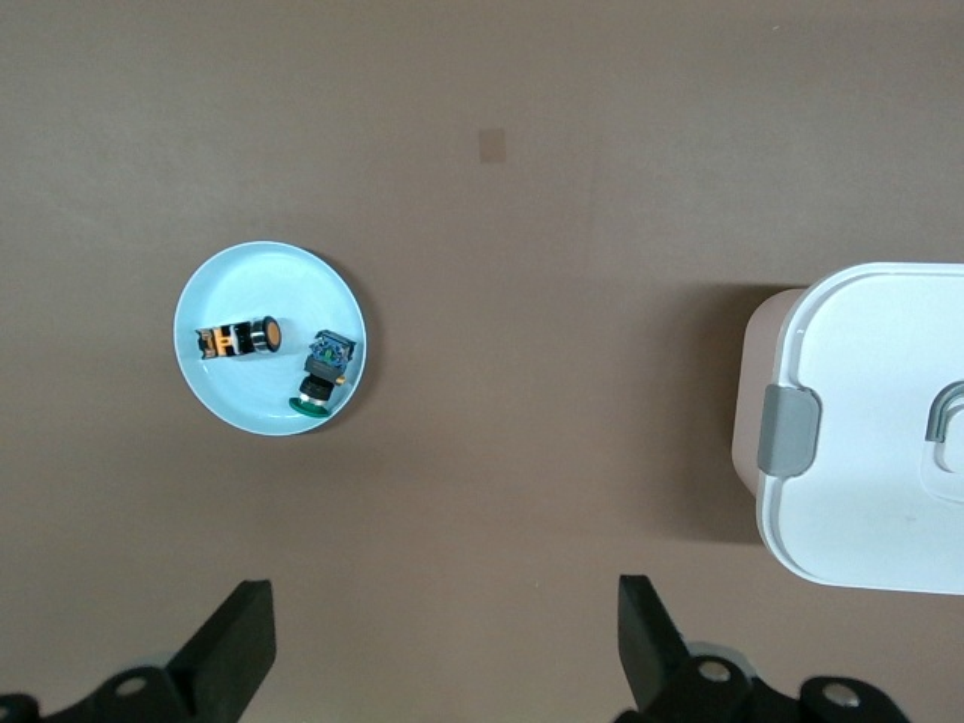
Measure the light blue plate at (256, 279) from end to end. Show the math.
Physical span ≈ 18.5 cm
Opposite edges: (269, 241), (269, 434)
Span in pixels = 434 - 241 = 193 px
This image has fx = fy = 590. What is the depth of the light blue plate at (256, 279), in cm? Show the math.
Depth = focal length · physical span / span in pixels = 590 · 18.5 / 193 = 56.6 cm
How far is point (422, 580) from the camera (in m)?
0.604
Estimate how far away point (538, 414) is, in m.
0.571
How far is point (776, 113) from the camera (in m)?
0.518
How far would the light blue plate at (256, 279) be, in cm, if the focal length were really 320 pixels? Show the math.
Depth = focal length · physical span / span in pixels = 320 · 18.5 / 193 = 30.7 cm
